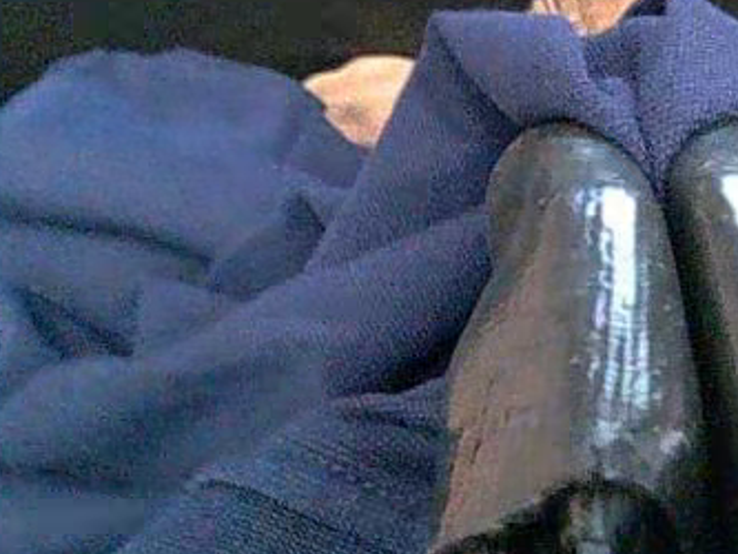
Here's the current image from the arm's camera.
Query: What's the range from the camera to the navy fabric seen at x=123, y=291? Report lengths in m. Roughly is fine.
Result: 0.20 meters.
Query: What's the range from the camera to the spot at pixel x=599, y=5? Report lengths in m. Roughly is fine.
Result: 0.26 meters.
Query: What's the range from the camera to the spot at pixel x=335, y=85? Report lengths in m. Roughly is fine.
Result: 0.31 meters.
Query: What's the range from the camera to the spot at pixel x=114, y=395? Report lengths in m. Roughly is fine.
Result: 0.17 meters.
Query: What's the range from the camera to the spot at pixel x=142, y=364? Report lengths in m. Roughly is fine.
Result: 0.17 meters.
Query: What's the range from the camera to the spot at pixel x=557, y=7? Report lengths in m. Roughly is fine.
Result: 0.27 meters.
